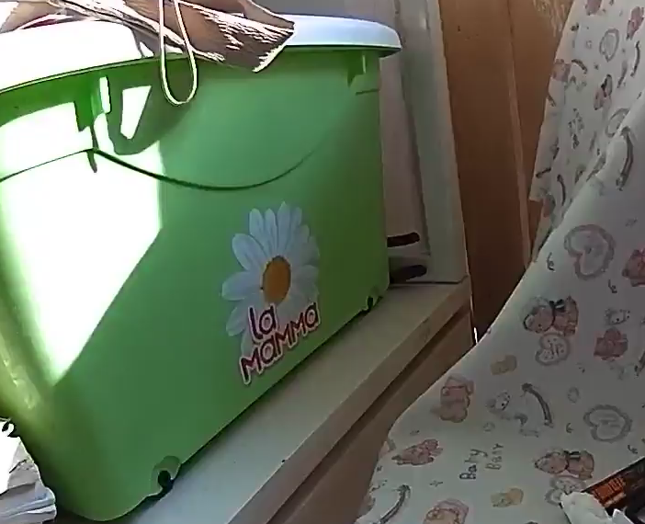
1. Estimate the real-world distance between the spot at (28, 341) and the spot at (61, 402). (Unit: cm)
3.8 cm
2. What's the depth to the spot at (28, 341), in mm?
260 mm
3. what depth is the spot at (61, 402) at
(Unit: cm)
27.4 cm
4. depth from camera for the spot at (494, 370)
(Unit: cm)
35.6 cm
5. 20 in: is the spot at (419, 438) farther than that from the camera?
no
